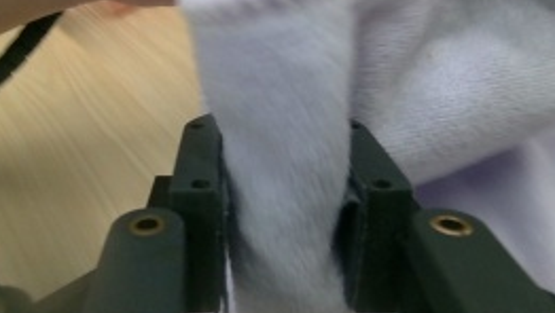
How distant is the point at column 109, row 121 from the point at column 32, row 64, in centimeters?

roughly 10.6 cm

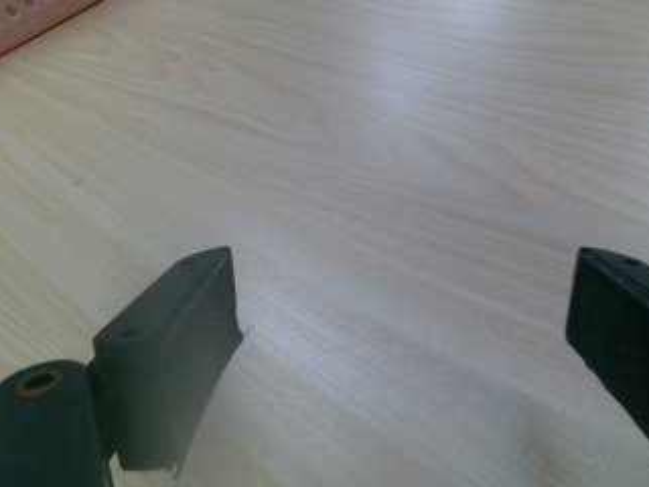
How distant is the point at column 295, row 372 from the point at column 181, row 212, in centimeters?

roughly 10.0 cm

